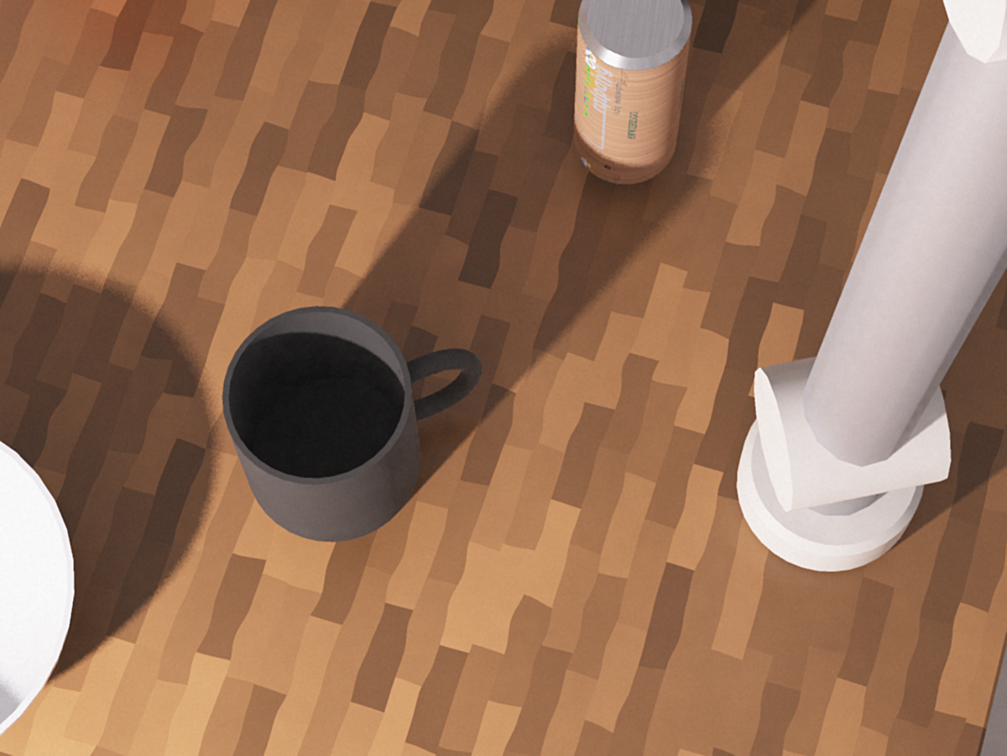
The can at (x=629, y=86) is at a depth of 43 inches.
The mug at (x=332, y=419) is at a depth of 45 inches.
The surface at (x=764, y=287) is at a depth of 46 inches.
The surface at (x=826, y=191) is at a depth of 47 inches.
The surface at (x=804, y=667) is at a depth of 44 inches.
The surface at (x=851, y=344) is at a depth of 36 inches.
From the viewpoint of this photo, the surface at (x=311, y=479) is 41 inches away.
The surface at (x=462, y=240) sits 47 inches from the camera.
